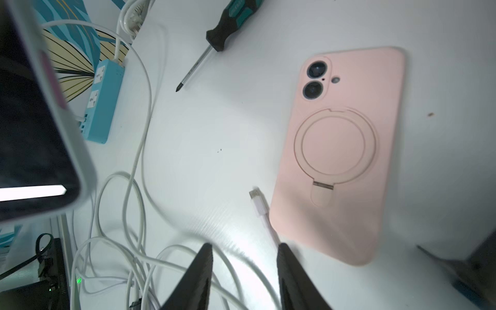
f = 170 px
Laterally, the pink-cased phone near (329, 192) lies away from the gripper tips by 6.5 cm to the right.
The along-axis distance from the fingertips to the pink-cased phone near (329, 192) works out to 4.5 cm.
